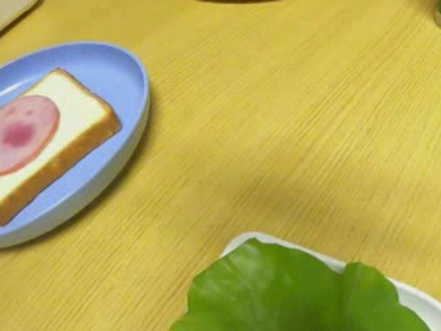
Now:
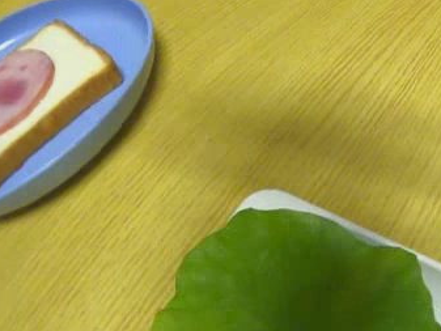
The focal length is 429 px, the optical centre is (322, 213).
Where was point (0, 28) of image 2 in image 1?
[6, 72]
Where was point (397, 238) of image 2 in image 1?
[362, 263]
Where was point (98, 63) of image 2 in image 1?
[99, 111]
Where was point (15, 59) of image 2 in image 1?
[22, 103]
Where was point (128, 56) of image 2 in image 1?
[126, 106]
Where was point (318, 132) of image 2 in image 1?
[293, 173]
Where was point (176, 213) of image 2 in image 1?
[172, 244]
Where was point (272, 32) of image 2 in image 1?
[253, 82]
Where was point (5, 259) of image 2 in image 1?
[18, 283]
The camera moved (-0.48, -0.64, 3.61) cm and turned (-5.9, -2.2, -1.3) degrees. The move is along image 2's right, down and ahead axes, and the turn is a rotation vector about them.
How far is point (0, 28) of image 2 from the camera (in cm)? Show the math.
In image 1: (6, 72)
Lens distortion: too large to triangulate
Depth: about 23.4 cm
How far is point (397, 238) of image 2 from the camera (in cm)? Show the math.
In image 1: (362, 263)
Lens distortion: too large to triangulate
Depth: about 20.3 cm
